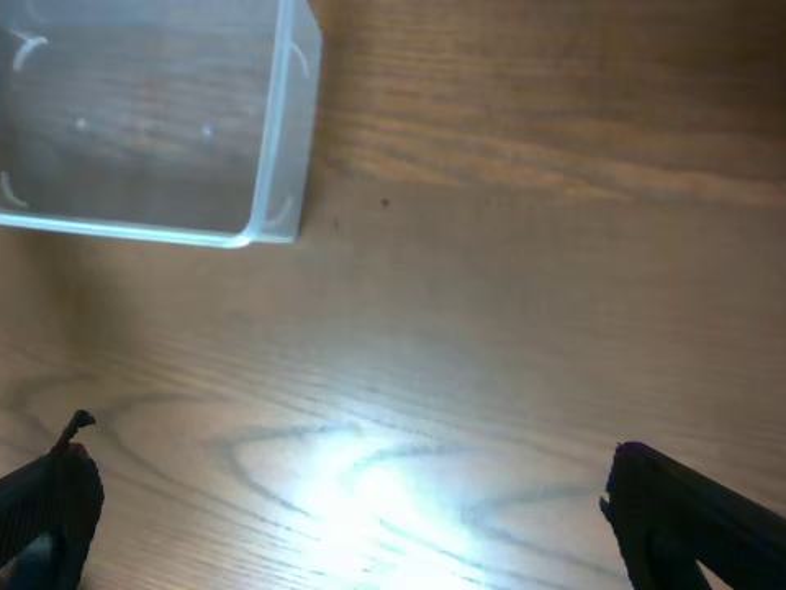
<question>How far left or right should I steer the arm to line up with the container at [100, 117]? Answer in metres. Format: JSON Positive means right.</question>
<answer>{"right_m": -0.210}</answer>
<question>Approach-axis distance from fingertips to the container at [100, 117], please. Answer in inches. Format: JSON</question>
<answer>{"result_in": 15.3}</answer>
